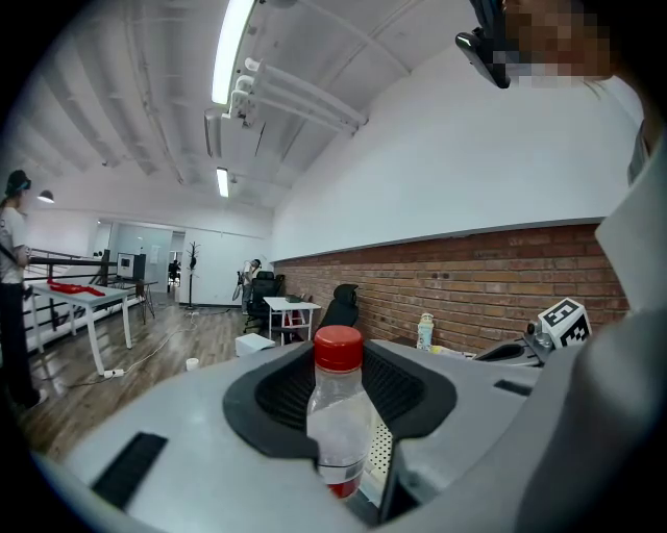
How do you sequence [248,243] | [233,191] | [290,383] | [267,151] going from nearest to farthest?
1. [290,383]
2. [267,151]
3. [233,191]
4. [248,243]

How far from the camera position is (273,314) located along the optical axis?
97.03 inches

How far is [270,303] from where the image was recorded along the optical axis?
6.453 ft

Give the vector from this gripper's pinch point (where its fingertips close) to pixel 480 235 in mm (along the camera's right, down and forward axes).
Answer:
(799, -213, 568)

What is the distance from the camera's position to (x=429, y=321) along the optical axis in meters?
0.80

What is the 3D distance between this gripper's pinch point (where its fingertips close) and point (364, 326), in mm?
1370

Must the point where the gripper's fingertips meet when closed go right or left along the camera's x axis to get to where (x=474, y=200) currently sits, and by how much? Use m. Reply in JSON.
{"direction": "right", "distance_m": 0.704}

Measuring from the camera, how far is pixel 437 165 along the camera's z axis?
77.8cm

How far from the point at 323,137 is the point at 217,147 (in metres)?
1.59

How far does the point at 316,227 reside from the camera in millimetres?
2077

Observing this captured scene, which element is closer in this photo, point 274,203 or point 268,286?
point 268,286

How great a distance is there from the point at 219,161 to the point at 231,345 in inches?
130.21

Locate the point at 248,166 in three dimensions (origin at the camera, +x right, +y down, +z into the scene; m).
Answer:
(-1.420, -1.639, 2.174)

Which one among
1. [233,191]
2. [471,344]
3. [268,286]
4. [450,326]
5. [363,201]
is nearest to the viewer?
[471,344]

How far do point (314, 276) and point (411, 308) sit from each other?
59.86 inches

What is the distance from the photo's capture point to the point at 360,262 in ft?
4.90

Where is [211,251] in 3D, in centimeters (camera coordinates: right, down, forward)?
(-342.4, -37.1, 372.7)

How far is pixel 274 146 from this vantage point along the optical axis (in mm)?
2232

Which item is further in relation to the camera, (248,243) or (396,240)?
(248,243)

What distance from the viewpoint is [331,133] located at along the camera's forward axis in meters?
1.93

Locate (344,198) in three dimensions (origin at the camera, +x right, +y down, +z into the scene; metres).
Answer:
(0.106, -0.704, 1.590)

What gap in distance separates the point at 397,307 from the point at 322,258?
4.104ft

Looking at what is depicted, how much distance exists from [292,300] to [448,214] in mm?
1984

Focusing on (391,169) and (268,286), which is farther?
(268,286)

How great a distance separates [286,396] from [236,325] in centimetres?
359.6

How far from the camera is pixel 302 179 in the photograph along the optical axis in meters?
2.85

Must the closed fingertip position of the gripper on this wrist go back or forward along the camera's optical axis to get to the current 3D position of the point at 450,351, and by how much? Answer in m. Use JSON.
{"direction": "forward", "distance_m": 0.601}
